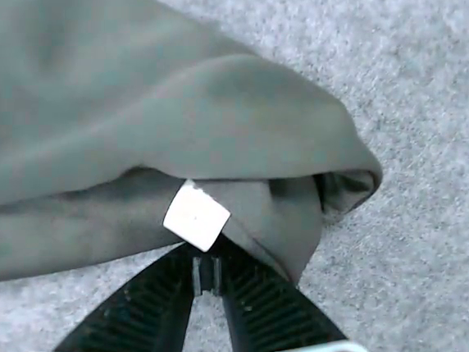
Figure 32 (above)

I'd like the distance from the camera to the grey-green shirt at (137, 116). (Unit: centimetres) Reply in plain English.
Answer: The grey-green shirt at (137, 116) is at a depth of 12.1 cm.
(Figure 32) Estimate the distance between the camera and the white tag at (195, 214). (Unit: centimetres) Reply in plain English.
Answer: Relative to the camera, the white tag at (195, 214) sits at a depth of 13.6 cm.
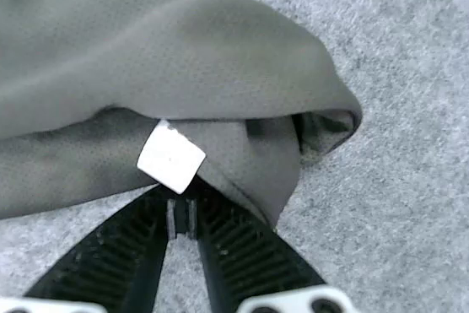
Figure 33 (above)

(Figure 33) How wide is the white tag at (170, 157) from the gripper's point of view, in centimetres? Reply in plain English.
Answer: The white tag at (170, 157) measures 2.1 cm across.
